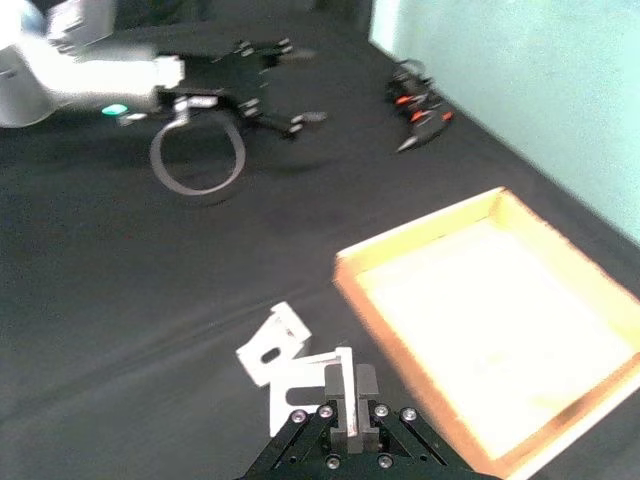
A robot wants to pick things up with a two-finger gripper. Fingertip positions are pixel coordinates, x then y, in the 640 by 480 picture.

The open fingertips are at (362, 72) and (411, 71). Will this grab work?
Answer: No

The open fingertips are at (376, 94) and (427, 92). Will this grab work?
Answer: Yes

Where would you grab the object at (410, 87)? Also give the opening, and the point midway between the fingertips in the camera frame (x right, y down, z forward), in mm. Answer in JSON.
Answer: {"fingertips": [[392, 104], [450, 108]], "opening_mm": 85, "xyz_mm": [144, -189, 550]}

